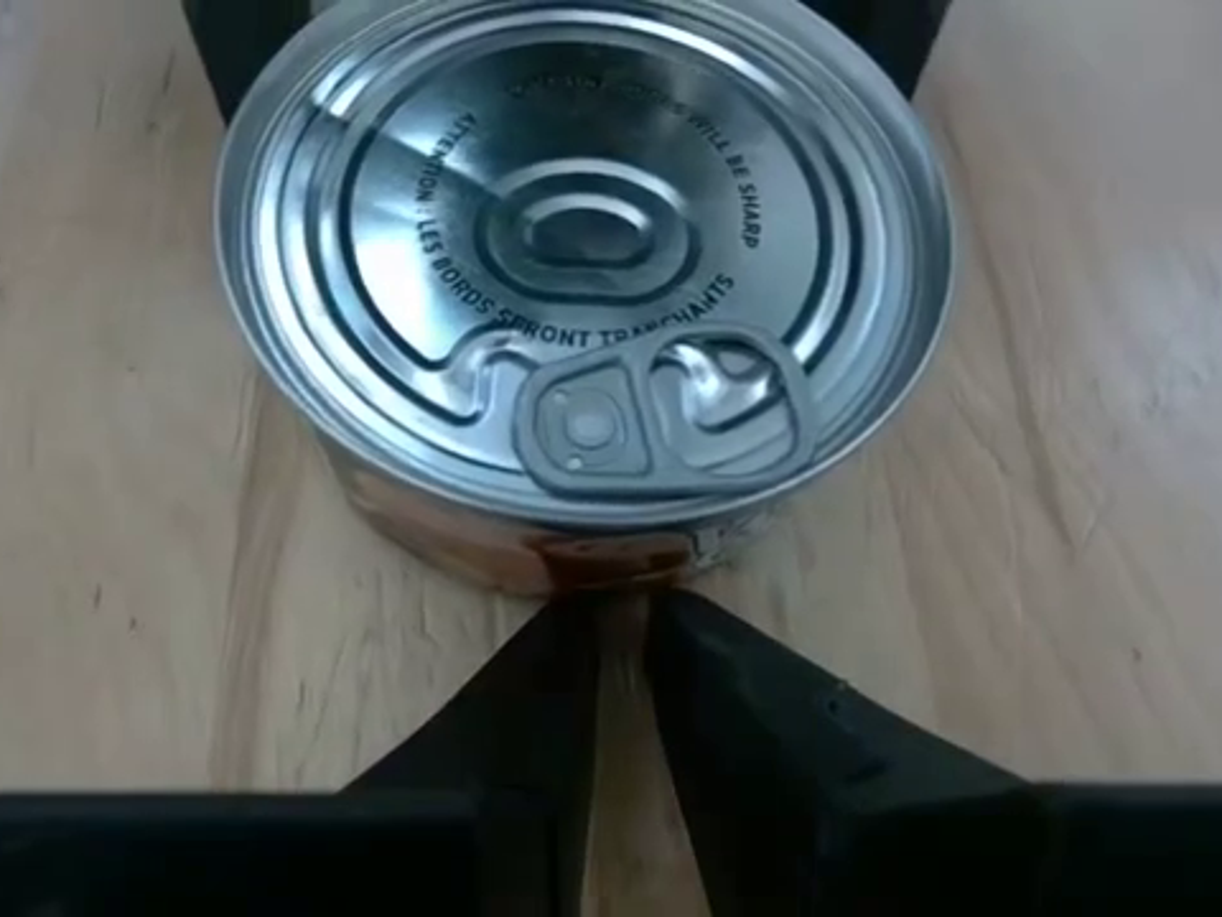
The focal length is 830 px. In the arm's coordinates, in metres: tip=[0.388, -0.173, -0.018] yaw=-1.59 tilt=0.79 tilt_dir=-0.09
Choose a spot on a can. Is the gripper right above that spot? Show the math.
Can: at (586, 240)
Going straight down, the gripper lands at: (615, 610)
Offset right in the image ≈ -0.008 m
Offset up in the image ≈ 0.024 m
Image right, in the arm's axes = (cos(yaw), sin(yaw)) = (cos(-1.59), sin(-1.59)) = (-0.019, -1.000)
Image up, in the arm's axes = (-sin(yaw), cos(yaw)) = (1.000, -0.019)
Move = offset right × image right + offset up × image up = -0.008 × (-0.019, -1.000) + 0.024 × (1.000, -0.019) = (0.024, 0.008) m
Goal = tip + move = (0.388, -0.173) + (0.024, 0.008) = (0.412, -0.165) m
Length of the move = √(0.024² + 0.008²) = 0.025 m
Lined up (within 0.02 m)? 0.025 ≥ 0.02, so no
